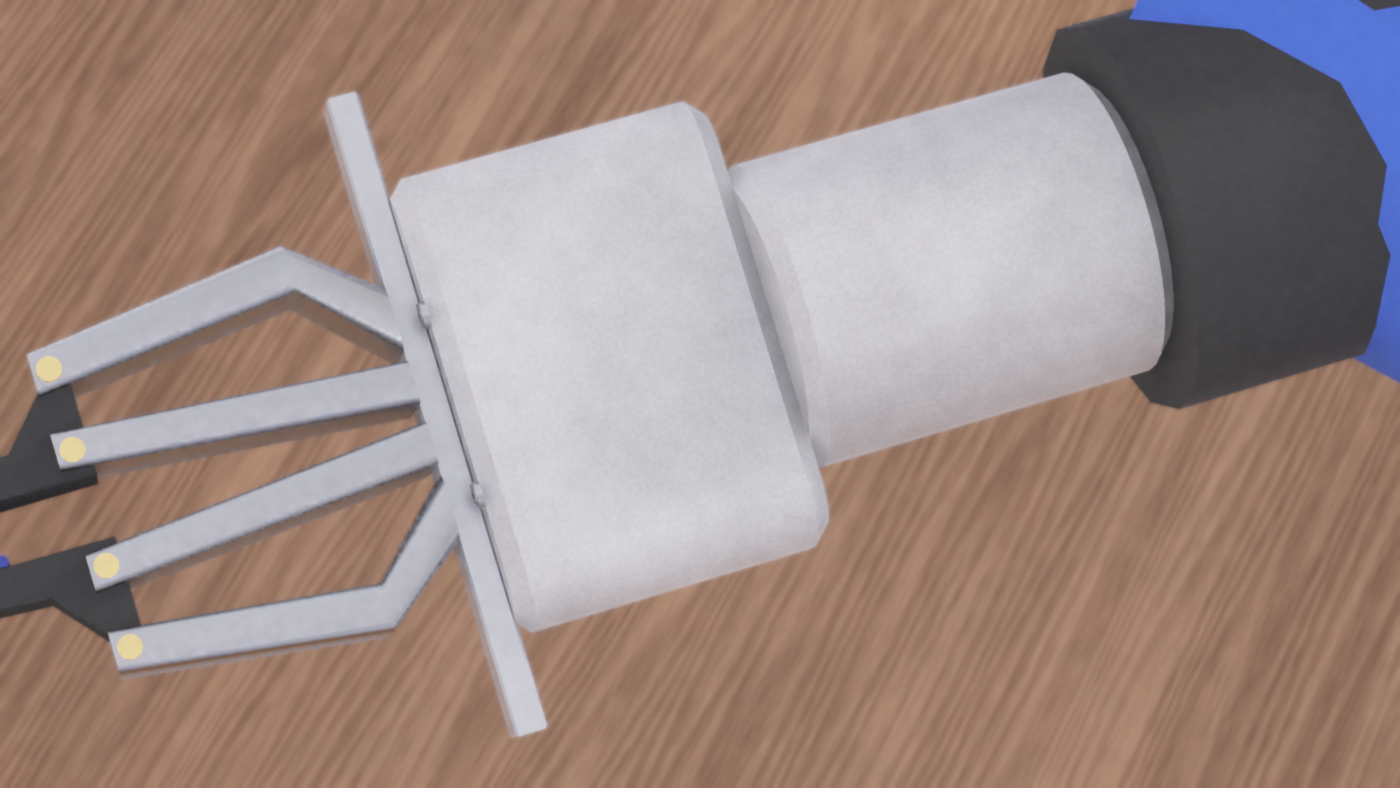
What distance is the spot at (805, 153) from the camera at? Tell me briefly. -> Close to 27.2 in.
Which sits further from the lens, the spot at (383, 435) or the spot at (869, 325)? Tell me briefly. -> The spot at (383, 435), I'd say.
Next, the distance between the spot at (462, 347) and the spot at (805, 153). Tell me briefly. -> Straight line: 2.9 in.
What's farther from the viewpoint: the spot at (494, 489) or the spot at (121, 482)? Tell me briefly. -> The spot at (121, 482), by depth.
